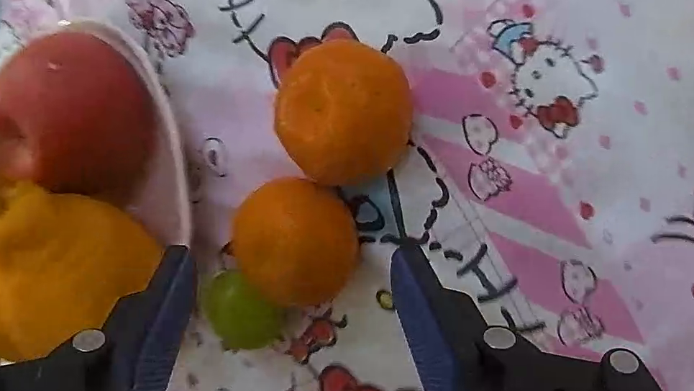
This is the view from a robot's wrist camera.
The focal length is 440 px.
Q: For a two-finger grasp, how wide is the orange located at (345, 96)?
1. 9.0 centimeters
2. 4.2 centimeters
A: 2.
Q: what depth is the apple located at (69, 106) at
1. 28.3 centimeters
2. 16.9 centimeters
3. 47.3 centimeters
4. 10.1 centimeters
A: 2.
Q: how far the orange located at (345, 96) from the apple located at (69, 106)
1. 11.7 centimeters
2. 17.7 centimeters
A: 1.
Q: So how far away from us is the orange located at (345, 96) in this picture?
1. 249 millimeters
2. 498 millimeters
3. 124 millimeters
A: 3.
